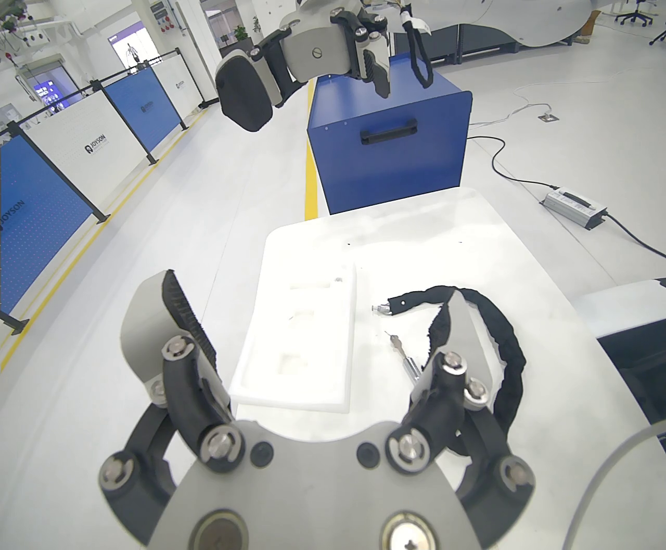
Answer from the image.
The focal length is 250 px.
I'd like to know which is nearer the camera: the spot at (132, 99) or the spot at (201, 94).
the spot at (132, 99)

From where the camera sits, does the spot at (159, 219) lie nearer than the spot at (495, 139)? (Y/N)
N

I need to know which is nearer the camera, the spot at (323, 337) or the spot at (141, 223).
the spot at (323, 337)

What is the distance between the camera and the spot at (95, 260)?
roughly 7.5 ft

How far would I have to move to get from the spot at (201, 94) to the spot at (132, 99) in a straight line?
roughly 6.9 ft

